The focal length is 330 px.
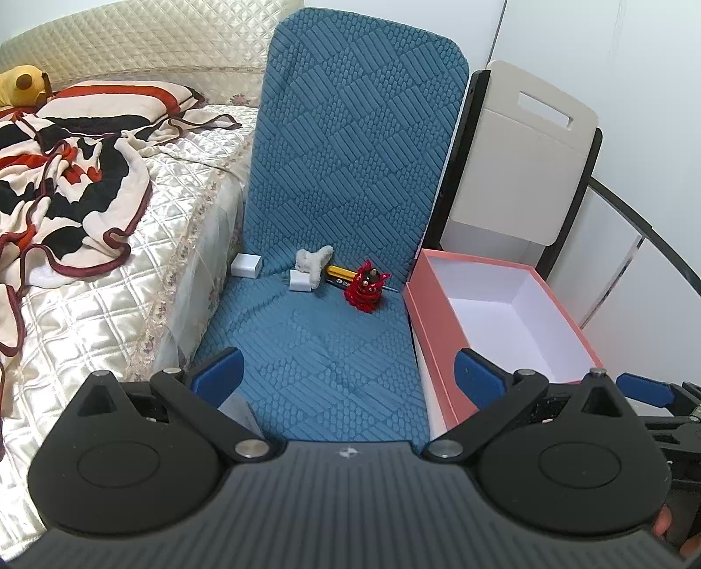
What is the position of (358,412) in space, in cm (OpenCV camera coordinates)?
(1.0, 19.6, 45.3)

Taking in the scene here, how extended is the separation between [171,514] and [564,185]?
789 mm

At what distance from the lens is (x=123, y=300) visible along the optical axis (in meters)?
0.320

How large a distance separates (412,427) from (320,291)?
0.323m

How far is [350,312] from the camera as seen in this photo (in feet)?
2.058

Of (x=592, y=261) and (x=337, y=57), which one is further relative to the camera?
(x=592, y=261)

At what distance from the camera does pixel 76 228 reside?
33.7cm

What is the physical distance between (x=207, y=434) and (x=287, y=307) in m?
0.541

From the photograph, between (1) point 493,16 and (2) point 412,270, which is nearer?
(2) point 412,270

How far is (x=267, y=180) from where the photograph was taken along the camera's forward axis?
1.932 feet

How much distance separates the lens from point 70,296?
0.277 meters

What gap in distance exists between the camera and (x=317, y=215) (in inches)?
25.04

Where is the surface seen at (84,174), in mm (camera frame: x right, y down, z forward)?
(-538, -209, 473)

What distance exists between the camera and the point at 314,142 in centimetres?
55.8

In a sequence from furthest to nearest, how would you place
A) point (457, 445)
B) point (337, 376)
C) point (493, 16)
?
point (493, 16) > point (337, 376) > point (457, 445)

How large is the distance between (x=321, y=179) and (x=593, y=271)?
2.143ft

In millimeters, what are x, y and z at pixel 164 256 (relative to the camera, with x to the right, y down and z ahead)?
(-259, -31, 402)

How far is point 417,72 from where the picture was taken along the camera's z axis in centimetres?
48.8

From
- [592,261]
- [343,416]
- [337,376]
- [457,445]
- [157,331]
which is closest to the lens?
[457,445]

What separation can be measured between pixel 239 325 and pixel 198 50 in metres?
1.114

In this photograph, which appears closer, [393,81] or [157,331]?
[157,331]

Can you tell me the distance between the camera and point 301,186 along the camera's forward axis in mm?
601

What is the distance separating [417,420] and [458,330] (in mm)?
151
